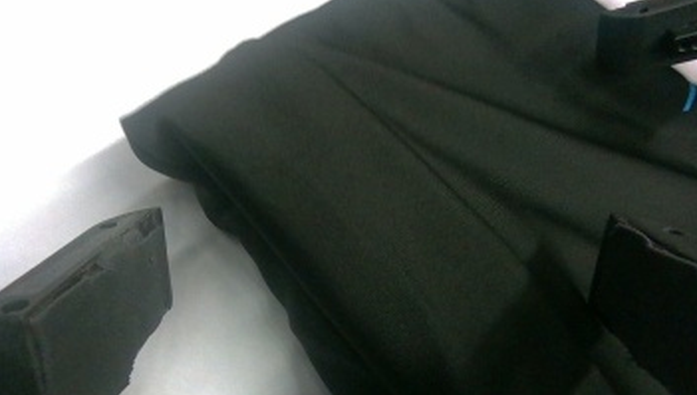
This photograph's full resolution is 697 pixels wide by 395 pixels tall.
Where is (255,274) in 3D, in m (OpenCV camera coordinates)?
(-0.023, 0.019, 0.105)

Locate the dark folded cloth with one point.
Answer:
(435,199)

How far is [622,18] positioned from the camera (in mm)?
145

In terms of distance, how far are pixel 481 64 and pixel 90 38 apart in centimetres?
12.1

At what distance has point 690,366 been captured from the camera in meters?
0.069

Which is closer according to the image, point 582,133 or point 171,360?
point 171,360

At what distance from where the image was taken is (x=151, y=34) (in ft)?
0.405

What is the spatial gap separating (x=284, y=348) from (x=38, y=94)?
0.086m

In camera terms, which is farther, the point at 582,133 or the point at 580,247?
the point at 582,133

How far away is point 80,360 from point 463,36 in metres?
0.148

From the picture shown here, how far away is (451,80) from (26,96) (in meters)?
0.117

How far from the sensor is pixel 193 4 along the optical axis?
5.27 inches

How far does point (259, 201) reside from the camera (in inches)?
3.02

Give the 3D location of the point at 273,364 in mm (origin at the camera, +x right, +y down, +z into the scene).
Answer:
(-17, 39, 98)

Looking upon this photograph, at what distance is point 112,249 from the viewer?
6.8 centimetres

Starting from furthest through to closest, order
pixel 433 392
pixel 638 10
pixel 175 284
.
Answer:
pixel 638 10 > pixel 175 284 > pixel 433 392

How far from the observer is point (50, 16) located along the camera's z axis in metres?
0.114

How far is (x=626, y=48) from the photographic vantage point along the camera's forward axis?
5.87 inches
